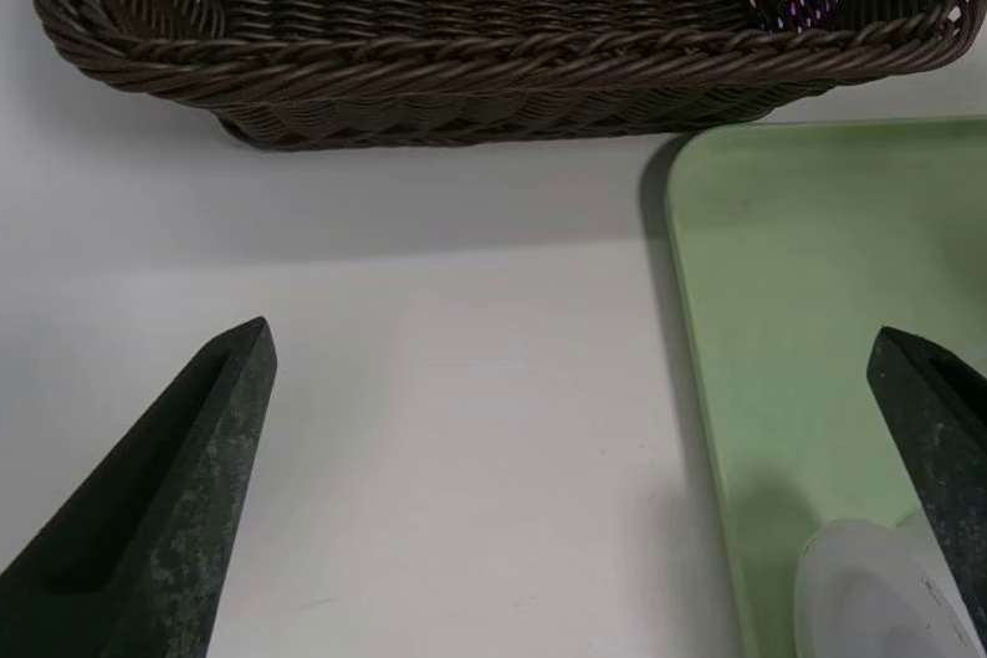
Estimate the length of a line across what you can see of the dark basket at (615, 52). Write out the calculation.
True size ~ 28.3 cm
Edges: (49, 34), (973, 34)
Size in pixels = 973 - 49 = 924 px
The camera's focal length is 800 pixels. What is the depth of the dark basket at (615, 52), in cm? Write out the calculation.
Depth = focal length * true size / size in pixels = 800 * 28.3 / 924 = 24.5 cm
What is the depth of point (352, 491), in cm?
29.1
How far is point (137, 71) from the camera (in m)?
0.221
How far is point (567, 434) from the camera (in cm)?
30.6
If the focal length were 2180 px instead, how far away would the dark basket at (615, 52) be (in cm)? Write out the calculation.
Depth = focal length * true size / size in pixels = 2180 * 28.3 / 924 = 66.8 cm
